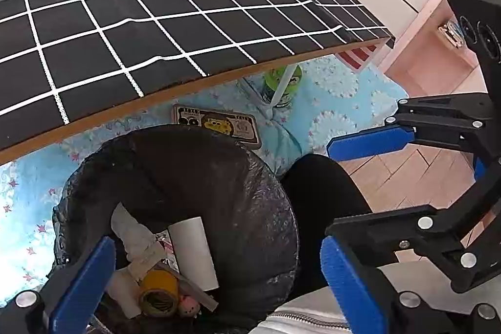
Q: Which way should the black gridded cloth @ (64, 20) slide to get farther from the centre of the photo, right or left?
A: left
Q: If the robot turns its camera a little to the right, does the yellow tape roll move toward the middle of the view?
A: no
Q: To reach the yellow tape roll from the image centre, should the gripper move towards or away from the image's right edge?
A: away from
